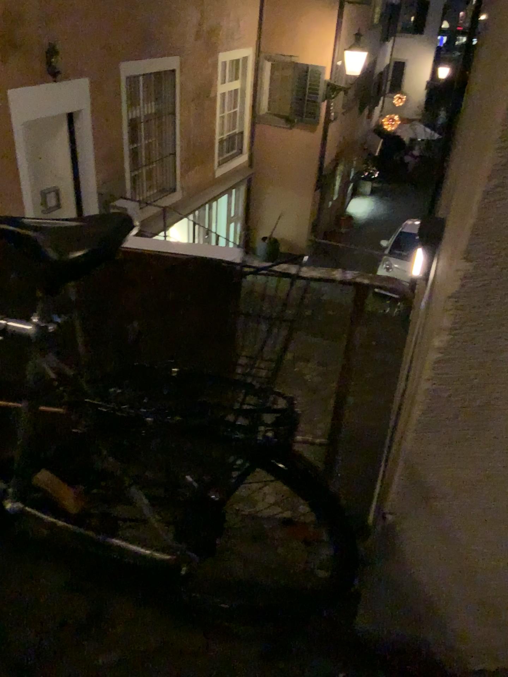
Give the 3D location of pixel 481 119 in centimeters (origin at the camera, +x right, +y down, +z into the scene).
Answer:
(38, -35, 93)

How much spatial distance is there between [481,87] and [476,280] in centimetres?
37

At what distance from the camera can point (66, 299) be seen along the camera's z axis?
1.25 m

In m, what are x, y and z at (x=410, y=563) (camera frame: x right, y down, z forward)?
(0.34, 0.50, 1.21)

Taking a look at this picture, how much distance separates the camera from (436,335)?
967 mm

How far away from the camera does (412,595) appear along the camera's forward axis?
4.08ft

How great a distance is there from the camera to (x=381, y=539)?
1206 mm

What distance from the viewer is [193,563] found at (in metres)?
1.52

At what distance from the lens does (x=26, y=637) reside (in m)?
1.35

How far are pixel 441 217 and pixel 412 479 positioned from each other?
3.37 ft

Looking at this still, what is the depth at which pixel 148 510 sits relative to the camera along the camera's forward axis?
1.16 metres

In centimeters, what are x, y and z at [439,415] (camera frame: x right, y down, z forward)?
(33, 15, 100)

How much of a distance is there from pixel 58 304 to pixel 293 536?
2.81 ft

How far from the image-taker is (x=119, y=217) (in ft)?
2.70

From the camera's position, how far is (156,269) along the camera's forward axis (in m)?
1.19

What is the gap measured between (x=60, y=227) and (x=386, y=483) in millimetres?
782
